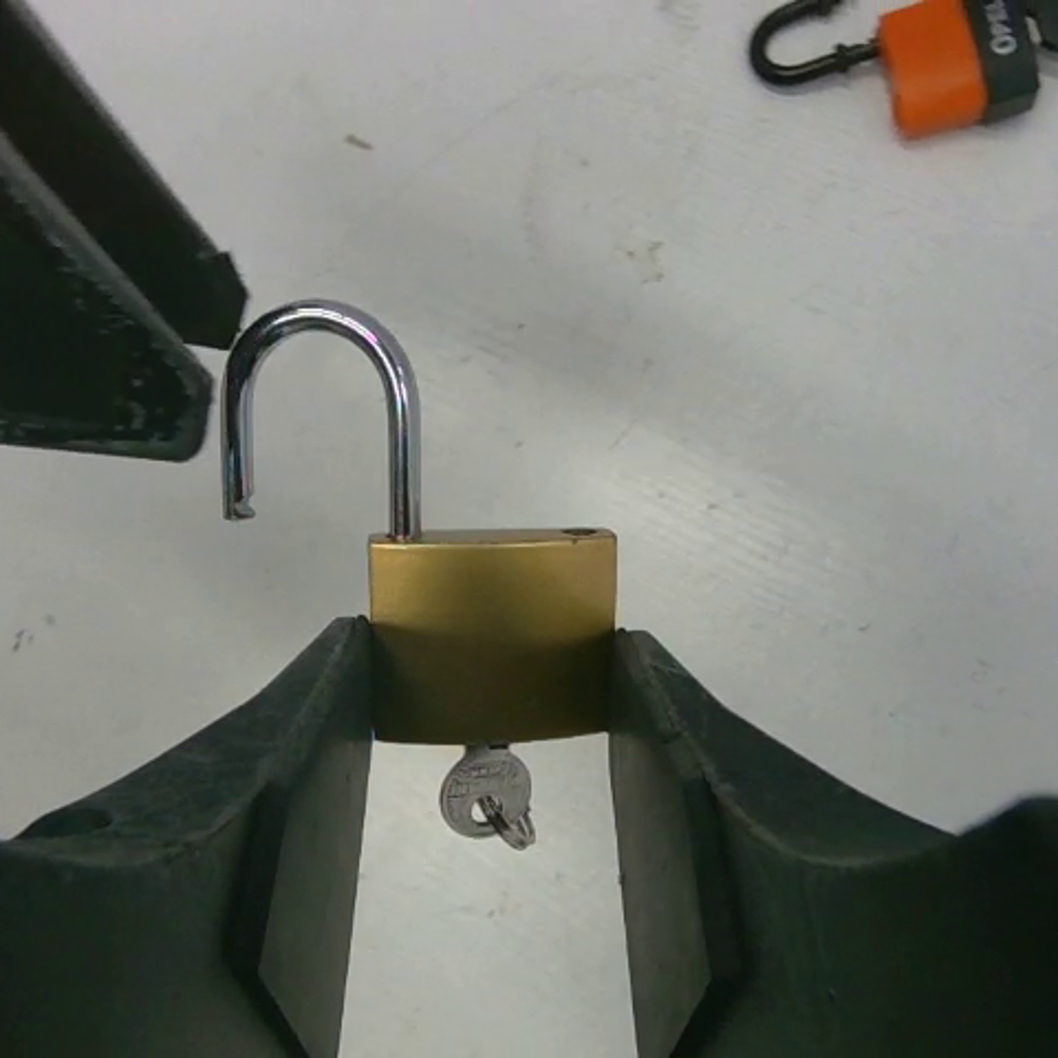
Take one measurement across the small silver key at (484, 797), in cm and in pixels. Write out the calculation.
Actual size ≈ 1.5 cm
Endpoints: (439, 797), (530, 797)
Size in pixels = 530 - 439 = 91 px
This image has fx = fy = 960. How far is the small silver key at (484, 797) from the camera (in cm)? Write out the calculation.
Depth = focal length * actual size / size in pixels = 960 * 1.5 / 91 = 15.8 cm
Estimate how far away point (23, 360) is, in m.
0.117
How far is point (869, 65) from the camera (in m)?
0.333
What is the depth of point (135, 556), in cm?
37.4
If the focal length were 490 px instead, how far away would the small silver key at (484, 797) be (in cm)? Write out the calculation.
Depth = focal length * actual size / size in pixels = 490 * 1.5 / 91 = 8.1 cm
